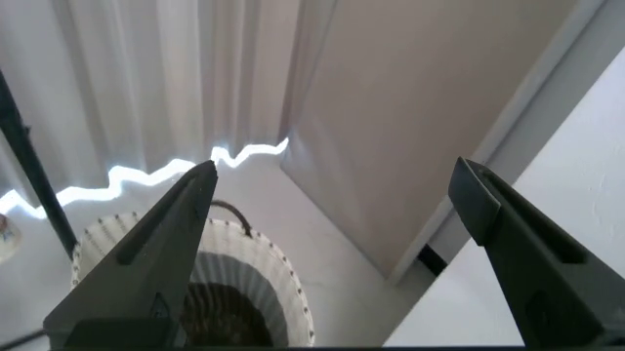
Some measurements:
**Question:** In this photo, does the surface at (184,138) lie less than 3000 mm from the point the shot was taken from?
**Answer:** yes

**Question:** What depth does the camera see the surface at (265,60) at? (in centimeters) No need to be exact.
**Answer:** 118 cm

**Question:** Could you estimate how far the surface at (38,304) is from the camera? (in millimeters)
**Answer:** 946 mm

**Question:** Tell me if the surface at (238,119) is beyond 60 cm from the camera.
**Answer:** yes

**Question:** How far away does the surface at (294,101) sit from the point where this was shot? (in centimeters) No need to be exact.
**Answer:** 136 cm

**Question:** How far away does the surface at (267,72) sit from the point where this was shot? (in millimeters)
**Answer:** 1215 mm

